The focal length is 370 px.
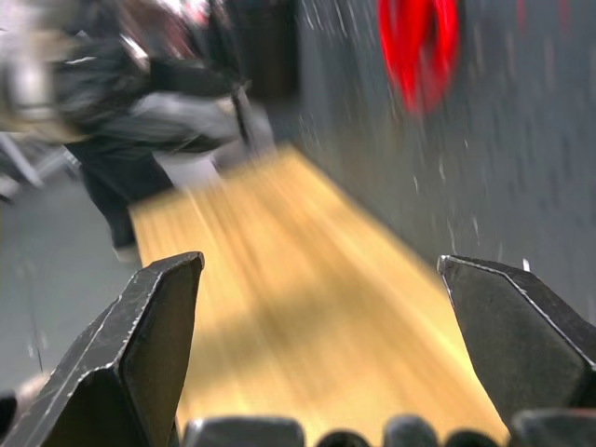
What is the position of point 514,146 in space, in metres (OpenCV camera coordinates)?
(0.147, -0.052, 0.246)

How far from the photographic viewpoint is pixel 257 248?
456mm

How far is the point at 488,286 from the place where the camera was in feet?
0.275

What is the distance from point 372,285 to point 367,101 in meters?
0.190

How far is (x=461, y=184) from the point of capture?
0.998 feet

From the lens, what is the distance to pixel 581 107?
20.0 cm

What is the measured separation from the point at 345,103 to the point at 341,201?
0.139m

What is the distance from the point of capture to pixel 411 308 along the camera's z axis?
35.5 cm

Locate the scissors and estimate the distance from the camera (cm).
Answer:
(419,47), 26.6 cm

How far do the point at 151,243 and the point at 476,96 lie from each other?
1.382 ft

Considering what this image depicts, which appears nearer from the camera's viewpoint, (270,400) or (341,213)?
(270,400)

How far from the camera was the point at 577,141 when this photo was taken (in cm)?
20.9

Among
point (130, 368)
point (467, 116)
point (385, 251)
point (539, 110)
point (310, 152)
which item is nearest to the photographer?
point (130, 368)

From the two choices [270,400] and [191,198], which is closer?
[270,400]

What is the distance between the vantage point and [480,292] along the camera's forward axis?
0.086 metres

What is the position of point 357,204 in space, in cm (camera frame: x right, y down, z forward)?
(8.2, -2.6, 48.9)

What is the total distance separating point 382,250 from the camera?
42.3cm

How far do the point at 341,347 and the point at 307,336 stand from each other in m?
0.034
